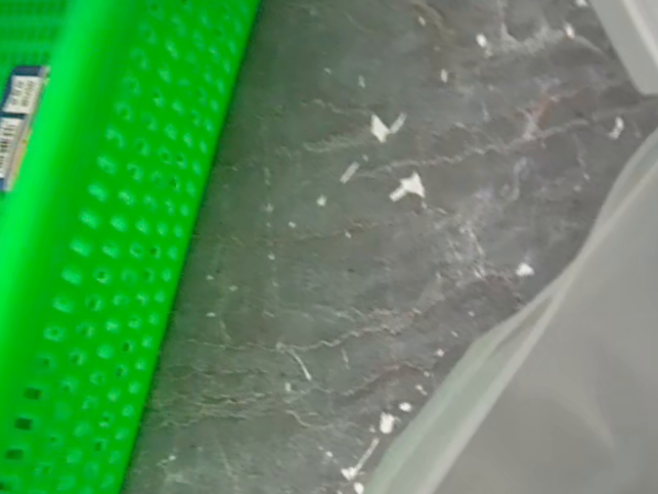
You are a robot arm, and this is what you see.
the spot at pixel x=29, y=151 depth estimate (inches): 6
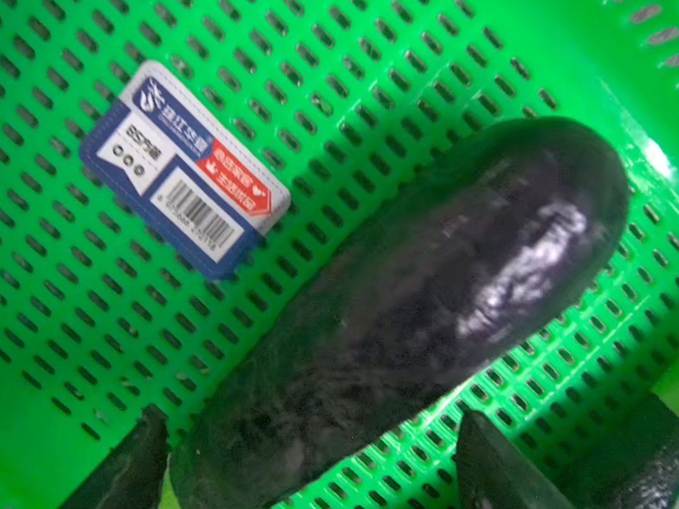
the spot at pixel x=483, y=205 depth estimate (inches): 4
